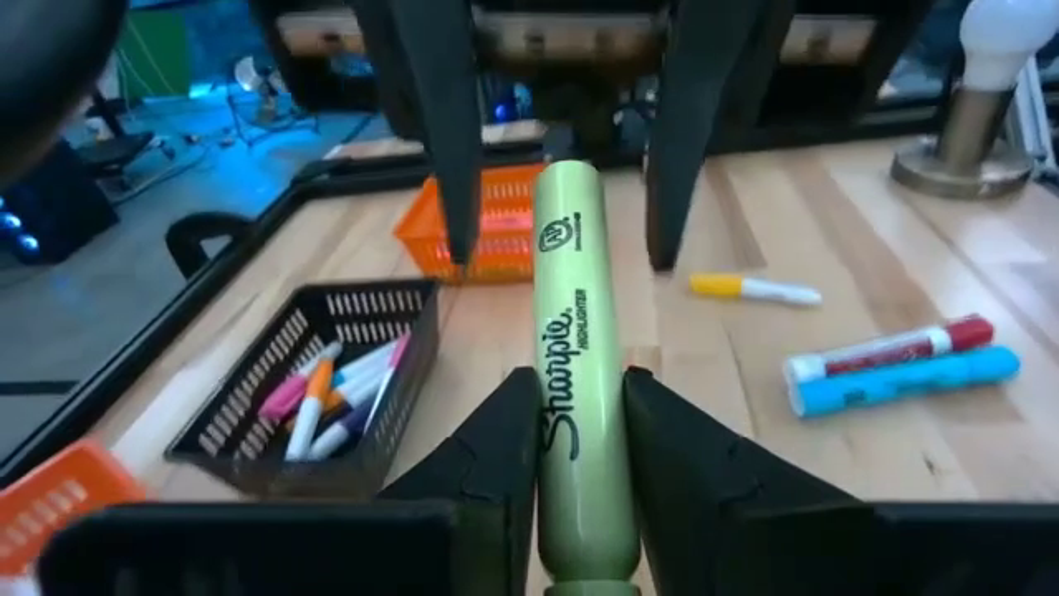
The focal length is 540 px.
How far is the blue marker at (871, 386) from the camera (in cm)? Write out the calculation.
Actual span ≈ 12.0 cm
Endpoints: (791, 402), (1018, 359)
Span in the image = √((1018 - 791)² + (402 - 359)²) = 231 px
Depth = focal length · actual span / span in the image = 540 · 12.0 / 231 = 28.1 cm
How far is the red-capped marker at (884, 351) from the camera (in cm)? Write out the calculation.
Actual span ≈ 12.1 cm
Endpoints: (785, 374), (991, 327)
Span in the image = √((991 - 785)² + (374 - 327)²) = 211 px
Depth = focal length · actual span / span in the image = 540 · 12.1 / 211 = 31.0 cm
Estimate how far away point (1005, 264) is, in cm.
36.3
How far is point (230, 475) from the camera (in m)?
0.28
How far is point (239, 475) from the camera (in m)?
0.28
